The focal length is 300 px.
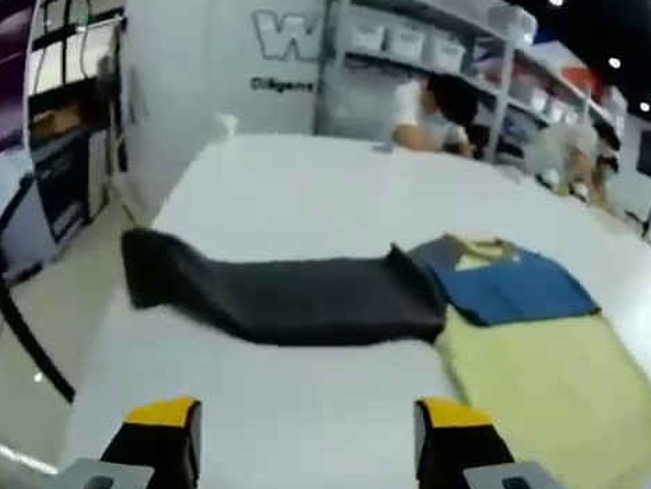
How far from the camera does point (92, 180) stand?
168.1cm

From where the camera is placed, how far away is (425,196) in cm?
58.9

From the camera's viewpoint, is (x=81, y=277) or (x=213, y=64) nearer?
(x=81, y=277)

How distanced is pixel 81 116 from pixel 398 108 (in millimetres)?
2044

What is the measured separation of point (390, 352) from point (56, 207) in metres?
2.064

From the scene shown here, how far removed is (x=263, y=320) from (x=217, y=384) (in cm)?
6.6

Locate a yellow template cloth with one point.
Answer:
(559, 391)

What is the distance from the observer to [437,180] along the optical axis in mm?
721

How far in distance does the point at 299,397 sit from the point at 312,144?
799 mm

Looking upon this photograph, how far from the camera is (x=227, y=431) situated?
15.3cm

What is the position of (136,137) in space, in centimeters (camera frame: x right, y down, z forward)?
(-152.5, -92.3, 197.4)

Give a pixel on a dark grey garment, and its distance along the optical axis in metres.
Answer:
[273, 298], 0.256 metres

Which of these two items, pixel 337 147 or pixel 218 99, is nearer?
pixel 337 147

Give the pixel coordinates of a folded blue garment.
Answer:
(503, 280)

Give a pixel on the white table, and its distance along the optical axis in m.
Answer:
(301, 203), 0.464 m

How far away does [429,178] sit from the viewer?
0.730 meters

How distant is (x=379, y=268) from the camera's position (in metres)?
0.324

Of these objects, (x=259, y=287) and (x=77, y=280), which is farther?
(x=77, y=280)

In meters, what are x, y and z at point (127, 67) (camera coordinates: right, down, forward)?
(-1.410, -1.361, 1.545)

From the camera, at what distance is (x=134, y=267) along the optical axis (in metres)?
0.236

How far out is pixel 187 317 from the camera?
0.753ft
